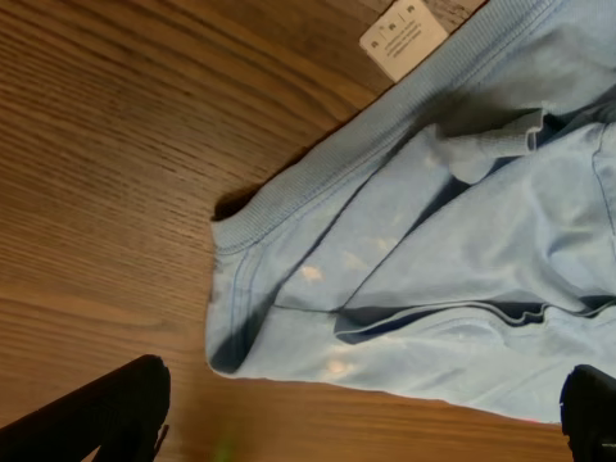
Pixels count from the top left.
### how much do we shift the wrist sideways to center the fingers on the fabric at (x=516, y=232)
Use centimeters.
7.5 to the right

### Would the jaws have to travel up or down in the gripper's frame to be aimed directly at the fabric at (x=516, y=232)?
down

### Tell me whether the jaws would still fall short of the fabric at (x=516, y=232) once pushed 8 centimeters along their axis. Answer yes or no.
Yes.

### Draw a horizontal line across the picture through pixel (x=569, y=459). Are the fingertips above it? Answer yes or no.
Yes.

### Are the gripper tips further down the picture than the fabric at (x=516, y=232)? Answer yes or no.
Yes.

